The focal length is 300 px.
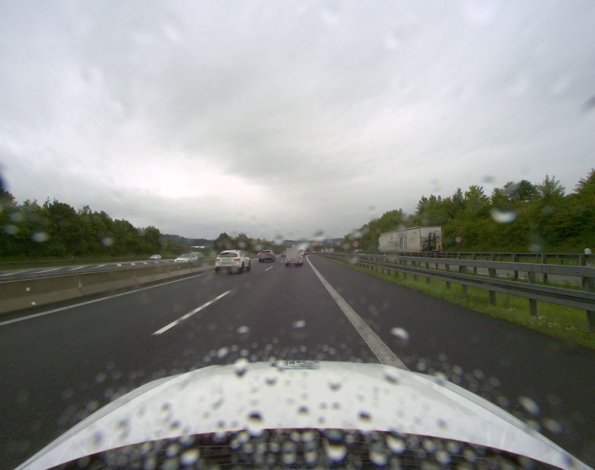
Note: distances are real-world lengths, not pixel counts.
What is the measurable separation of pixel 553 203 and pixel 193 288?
3291 cm

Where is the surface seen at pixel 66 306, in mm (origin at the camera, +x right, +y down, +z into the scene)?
(-6662, 2044, 8260)

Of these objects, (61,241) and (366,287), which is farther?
(61,241)

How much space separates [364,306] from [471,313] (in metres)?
2.44

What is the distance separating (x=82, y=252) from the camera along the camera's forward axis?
5671 cm

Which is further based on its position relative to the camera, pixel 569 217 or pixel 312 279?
pixel 569 217

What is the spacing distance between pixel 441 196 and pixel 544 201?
97.9 ft

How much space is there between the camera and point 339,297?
30.6ft

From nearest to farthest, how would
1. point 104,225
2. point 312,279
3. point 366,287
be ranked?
1. point 366,287
2. point 312,279
3. point 104,225

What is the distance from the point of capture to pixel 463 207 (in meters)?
49.0

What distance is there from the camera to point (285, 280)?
1502cm

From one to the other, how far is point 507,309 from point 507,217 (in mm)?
32119

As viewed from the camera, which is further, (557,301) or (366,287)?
(366,287)

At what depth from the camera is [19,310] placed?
7.63 meters

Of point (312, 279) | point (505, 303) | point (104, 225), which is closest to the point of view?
point (505, 303)

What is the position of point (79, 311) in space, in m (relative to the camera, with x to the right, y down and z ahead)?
(-5.76, 2.00, 7.56)

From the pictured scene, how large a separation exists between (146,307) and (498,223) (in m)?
36.3

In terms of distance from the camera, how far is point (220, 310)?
7.53 meters

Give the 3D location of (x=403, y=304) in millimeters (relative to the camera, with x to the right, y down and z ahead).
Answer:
(2885, 1892, 8071)

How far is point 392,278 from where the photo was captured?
592 inches

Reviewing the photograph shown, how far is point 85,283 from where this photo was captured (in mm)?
10429

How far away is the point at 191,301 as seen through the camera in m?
8.80

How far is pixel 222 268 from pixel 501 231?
30.3 meters
